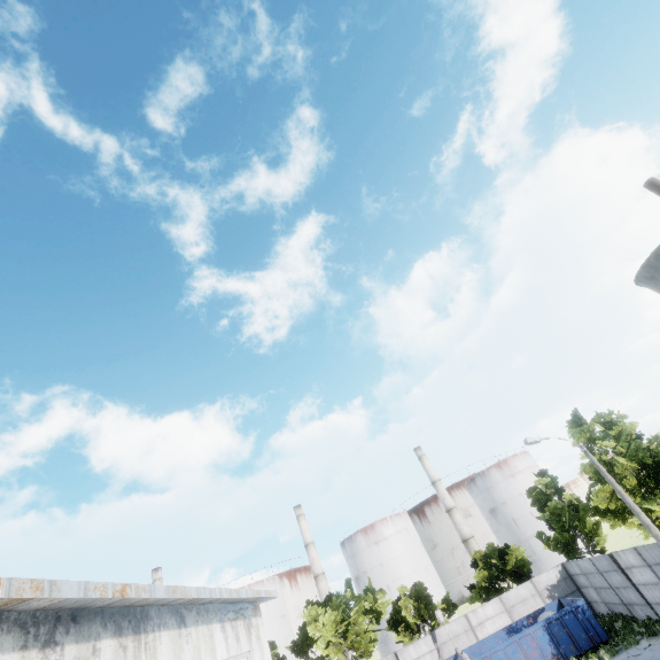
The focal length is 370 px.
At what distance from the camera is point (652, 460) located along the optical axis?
19952 mm

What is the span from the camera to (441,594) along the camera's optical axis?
54.1 metres

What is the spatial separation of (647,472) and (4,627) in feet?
89.9

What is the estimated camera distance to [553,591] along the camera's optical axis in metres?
27.7

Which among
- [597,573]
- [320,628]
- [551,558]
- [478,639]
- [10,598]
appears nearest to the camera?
[10,598]

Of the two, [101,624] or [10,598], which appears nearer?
[10,598]

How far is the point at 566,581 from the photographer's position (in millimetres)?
27907

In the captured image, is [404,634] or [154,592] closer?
[154,592]

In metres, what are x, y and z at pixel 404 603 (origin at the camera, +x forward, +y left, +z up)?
(28.85, -6.11, -22.46)

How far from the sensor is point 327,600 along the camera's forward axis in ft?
112

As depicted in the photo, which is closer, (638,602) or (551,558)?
(638,602)

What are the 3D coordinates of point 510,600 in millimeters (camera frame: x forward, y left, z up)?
(27762, -14202, -21521)

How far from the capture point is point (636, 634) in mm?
19367

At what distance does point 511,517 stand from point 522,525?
186 centimetres

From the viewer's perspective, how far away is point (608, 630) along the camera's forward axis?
22.0 meters

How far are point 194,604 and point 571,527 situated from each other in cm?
3439

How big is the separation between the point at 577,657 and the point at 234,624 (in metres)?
24.2

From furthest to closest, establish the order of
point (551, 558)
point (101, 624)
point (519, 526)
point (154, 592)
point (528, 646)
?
point (519, 526)
point (551, 558)
point (528, 646)
point (154, 592)
point (101, 624)

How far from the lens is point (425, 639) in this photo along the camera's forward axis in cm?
2703

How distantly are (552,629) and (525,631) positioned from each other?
1.64 metres

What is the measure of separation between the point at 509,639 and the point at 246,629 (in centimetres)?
2145

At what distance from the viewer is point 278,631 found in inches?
2146

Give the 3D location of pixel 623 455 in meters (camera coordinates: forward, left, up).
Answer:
(22.30, -18.36, -8.00)
